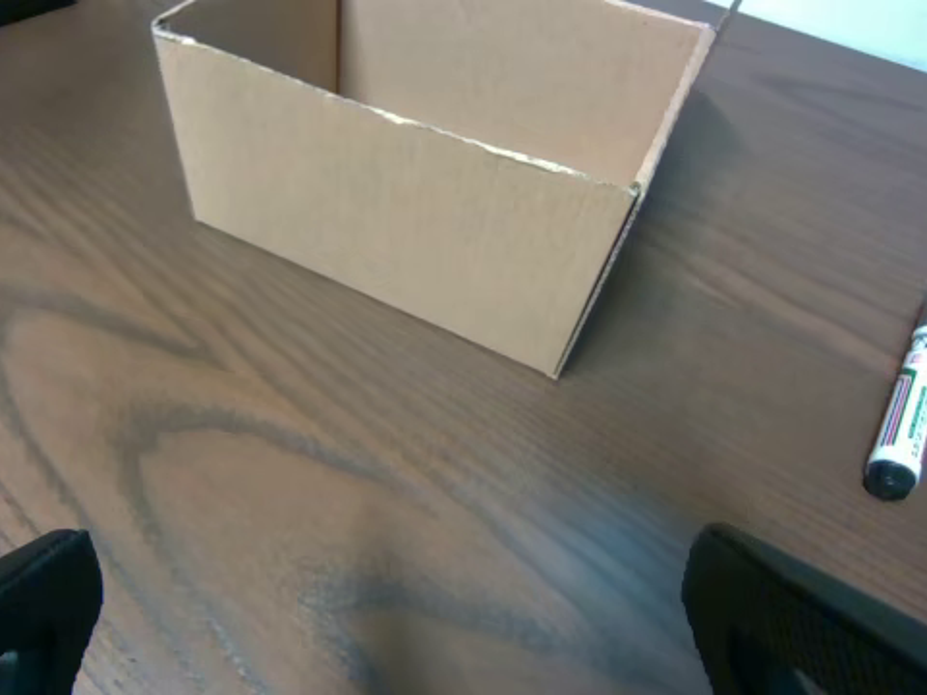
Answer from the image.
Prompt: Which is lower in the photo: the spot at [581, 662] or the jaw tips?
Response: In the photo, the spot at [581, 662] appears lower than the jaw tips.

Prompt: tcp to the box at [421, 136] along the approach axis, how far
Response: It's 158 mm.

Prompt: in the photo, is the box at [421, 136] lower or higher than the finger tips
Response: In the photo, the box at [421, 136] appears higher than the finger tips.

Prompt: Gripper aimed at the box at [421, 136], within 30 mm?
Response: no

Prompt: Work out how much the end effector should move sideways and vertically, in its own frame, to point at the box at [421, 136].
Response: Shift 12 mm to the right and 47 mm up.

